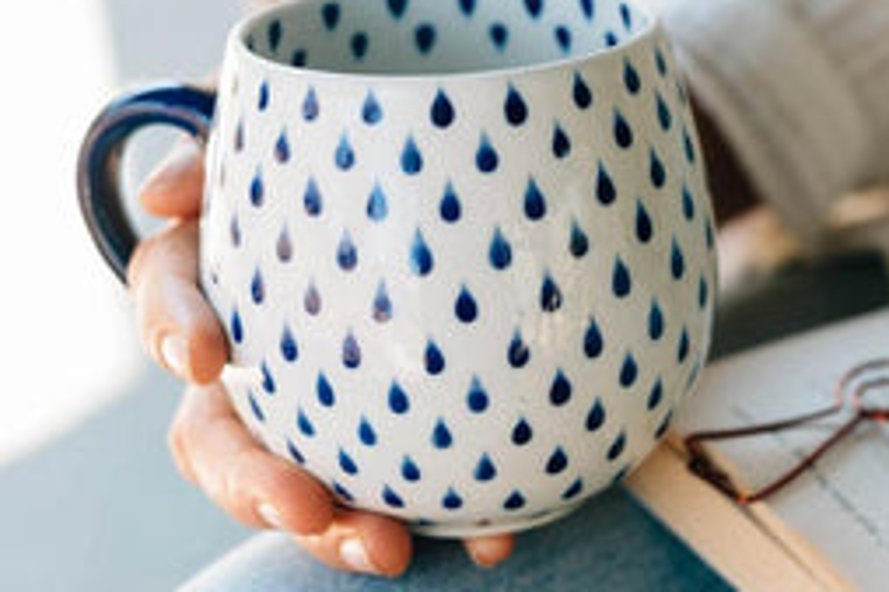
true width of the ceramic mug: 4.1 inches.
